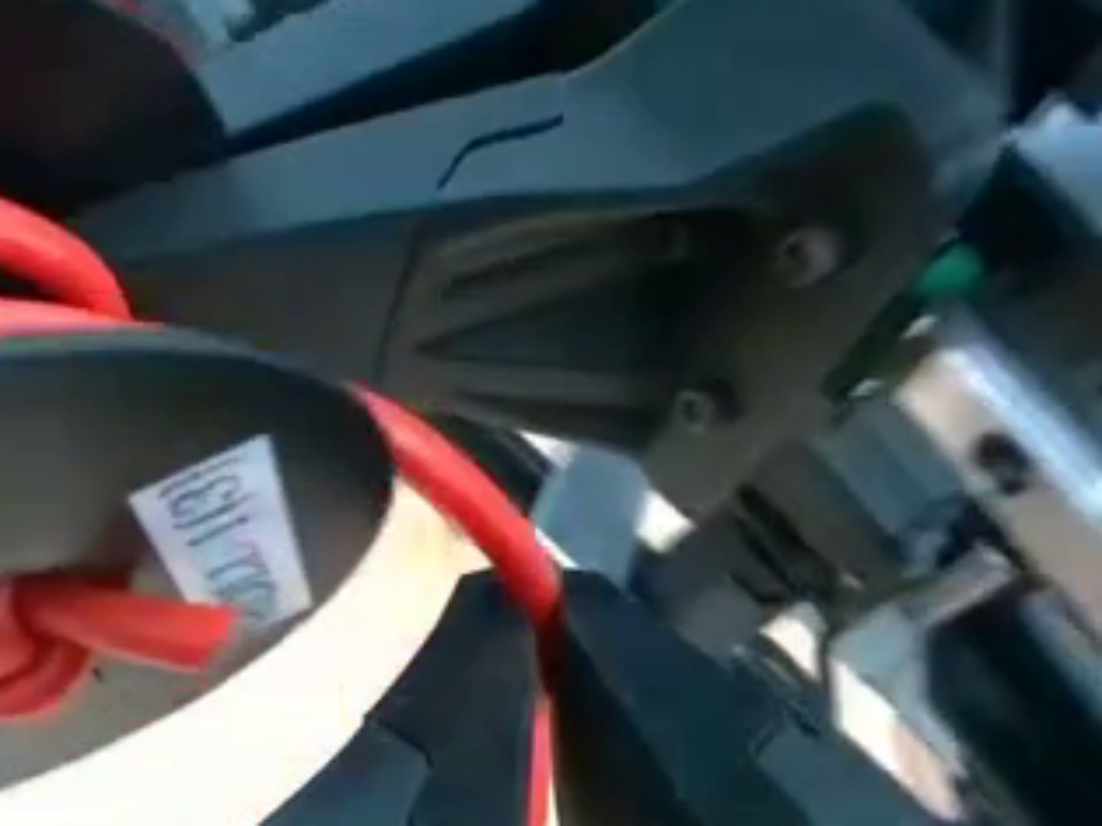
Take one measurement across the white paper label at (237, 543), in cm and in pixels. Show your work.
Physical size ≈ 1.0 cm
Endpoints: (174, 573), (291, 518)
Apparent size = √((291 - 174)² + (573 - 518)²) = 129 px
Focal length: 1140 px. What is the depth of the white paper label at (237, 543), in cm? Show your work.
Distance from the camera = focal length · physical size / apparent size = 1140 · 1.0 / 129 = 8.8 cm
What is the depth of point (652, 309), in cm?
11.9
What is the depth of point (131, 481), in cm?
8.1
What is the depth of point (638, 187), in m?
0.10
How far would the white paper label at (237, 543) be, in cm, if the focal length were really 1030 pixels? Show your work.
Distance from the camera = focal length · physical size / apparent size = 1030 · 1.0 / 129 = 8.0 cm
